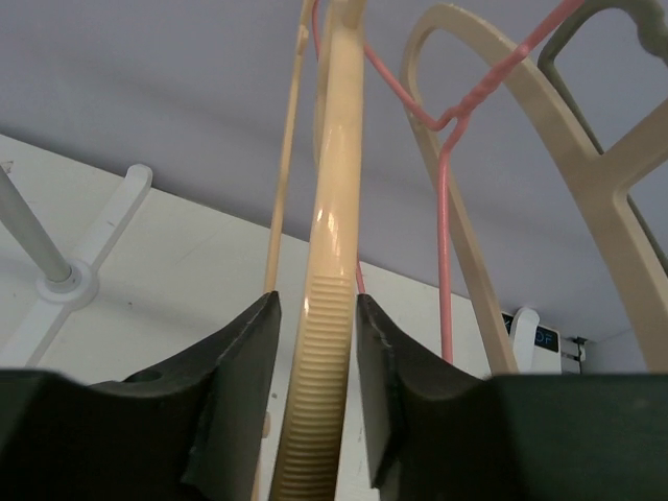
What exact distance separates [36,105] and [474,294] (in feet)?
1.90

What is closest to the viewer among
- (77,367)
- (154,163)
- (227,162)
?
(77,367)

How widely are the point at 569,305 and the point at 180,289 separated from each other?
542 millimetres

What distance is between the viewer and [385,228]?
0.55 metres

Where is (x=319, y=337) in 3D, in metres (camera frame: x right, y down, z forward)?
(-0.004, 0.023, 0.118)

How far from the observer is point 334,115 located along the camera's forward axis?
148 millimetres

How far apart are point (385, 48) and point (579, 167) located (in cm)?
24.0

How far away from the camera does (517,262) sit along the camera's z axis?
1.770ft

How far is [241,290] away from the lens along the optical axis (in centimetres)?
53.8

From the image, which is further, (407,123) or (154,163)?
(154,163)

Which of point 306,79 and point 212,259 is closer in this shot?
point 306,79

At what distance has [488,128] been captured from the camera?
15.54 inches

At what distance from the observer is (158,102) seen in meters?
0.47

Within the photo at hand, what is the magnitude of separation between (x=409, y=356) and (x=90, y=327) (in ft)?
1.62

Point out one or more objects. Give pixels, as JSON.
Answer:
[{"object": "pale beige wooden hanger", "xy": [336, 188]}, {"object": "thin pink wire hanger", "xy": [444, 209]}]

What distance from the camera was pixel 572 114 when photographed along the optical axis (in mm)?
180

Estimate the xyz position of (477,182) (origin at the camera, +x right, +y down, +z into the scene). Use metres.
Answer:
(0.158, -0.082, 0.450)

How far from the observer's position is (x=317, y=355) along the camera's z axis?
0.12m
